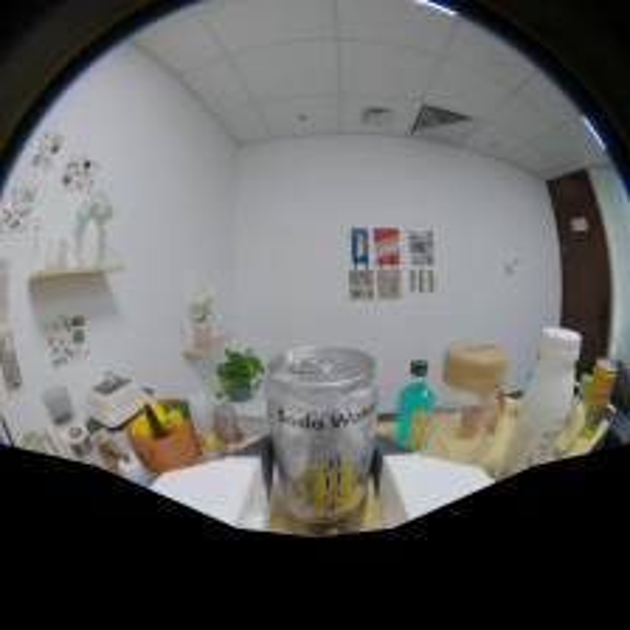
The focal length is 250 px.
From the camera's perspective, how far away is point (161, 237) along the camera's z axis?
3.248ft

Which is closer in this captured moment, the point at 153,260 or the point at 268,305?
the point at 153,260

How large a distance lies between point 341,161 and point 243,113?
2.977ft

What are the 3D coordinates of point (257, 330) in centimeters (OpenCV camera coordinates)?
(-48.3, 11.5, 201.5)

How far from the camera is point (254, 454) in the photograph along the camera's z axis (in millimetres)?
104

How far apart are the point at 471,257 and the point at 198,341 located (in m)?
2.155

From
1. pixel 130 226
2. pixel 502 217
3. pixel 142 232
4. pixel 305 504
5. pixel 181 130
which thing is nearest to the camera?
pixel 305 504

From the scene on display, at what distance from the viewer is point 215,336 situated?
138.4cm

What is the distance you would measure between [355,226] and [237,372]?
1364mm

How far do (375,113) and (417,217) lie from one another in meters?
0.941

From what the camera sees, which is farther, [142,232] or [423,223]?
[423,223]

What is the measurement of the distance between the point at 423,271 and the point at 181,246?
1.723 m

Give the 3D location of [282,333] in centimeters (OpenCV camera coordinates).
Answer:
(-26.6, 13.6, 199.7)

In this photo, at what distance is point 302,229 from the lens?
1.855 metres

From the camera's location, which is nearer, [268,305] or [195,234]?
[195,234]

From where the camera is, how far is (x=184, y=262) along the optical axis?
121.6 cm

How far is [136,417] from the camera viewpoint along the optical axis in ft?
1.802

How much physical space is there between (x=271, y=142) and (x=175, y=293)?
1588 millimetres

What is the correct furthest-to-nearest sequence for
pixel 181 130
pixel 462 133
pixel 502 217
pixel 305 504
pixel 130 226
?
pixel 502 217 → pixel 462 133 → pixel 181 130 → pixel 130 226 → pixel 305 504

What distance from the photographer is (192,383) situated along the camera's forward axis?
4.199 feet

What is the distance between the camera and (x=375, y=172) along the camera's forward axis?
172.7 centimetres

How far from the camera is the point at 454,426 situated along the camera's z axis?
11.0 cm

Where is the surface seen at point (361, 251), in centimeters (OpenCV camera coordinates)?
(35.7, -50.4, 183.6)
